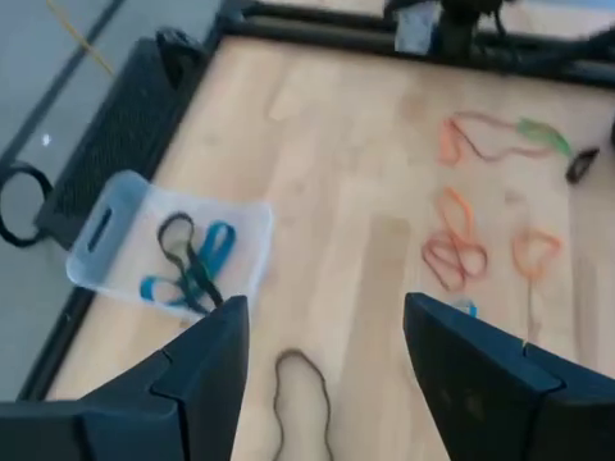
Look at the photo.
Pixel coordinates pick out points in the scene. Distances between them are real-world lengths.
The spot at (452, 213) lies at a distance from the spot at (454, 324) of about 47.0 cm.
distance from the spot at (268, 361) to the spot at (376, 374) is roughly 11.5 cm
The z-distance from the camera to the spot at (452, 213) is 52.9 cm.
